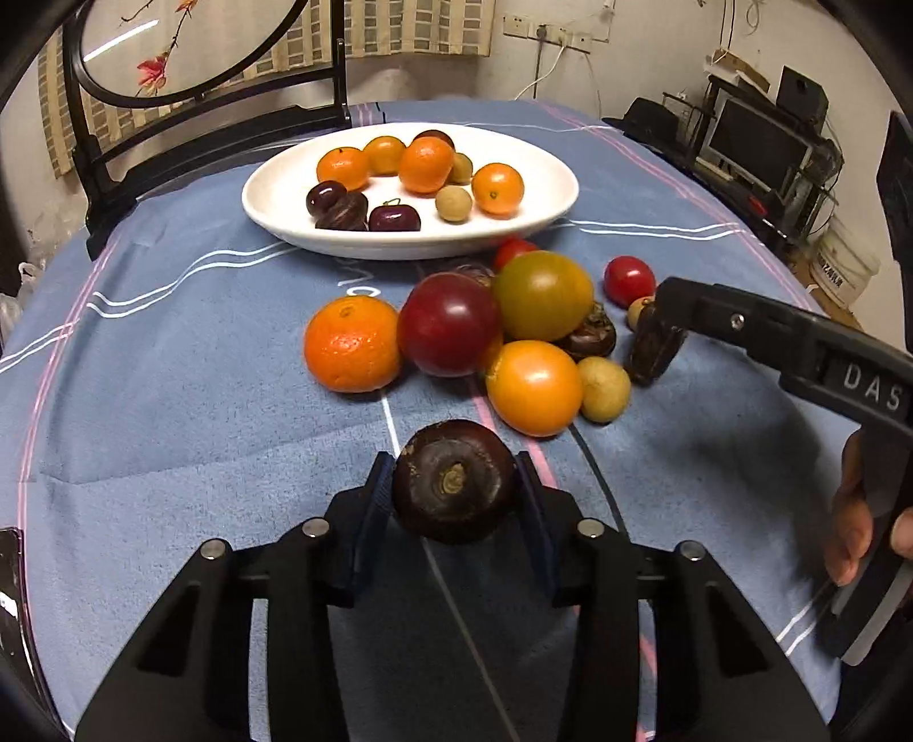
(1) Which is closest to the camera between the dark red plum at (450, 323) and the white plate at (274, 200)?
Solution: The dark red plum is nearer the lens.
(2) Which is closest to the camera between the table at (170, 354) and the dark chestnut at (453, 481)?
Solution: The dark chestnut is nearer the lens.
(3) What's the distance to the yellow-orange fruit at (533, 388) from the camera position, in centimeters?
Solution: Estimated at 12 centimeters.
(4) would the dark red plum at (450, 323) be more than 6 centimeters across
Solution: No
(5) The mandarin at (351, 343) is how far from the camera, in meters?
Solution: I'd say 0.12 meters.
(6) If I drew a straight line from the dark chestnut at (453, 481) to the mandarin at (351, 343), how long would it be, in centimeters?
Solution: Straight line: 6 centimeters.
